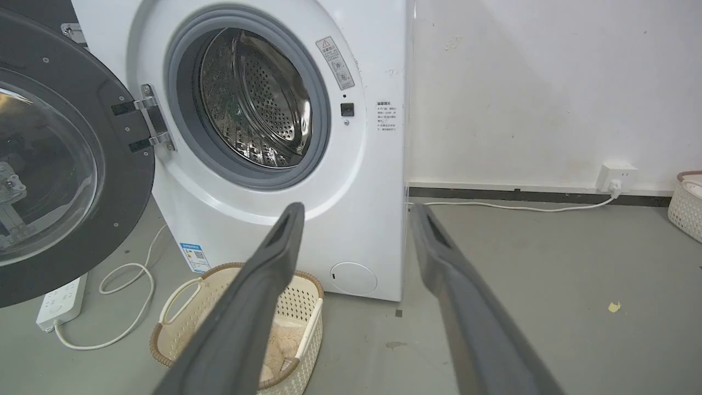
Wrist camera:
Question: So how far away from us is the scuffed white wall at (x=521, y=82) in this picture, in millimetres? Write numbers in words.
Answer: eight hundred twenty-two millimetres

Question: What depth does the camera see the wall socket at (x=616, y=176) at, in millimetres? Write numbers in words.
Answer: eight hundred sixty millimetres

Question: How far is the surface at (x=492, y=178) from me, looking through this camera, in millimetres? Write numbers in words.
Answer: nine hundred ninety-five millimetres

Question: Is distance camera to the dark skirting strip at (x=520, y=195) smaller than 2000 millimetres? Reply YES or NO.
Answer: YES

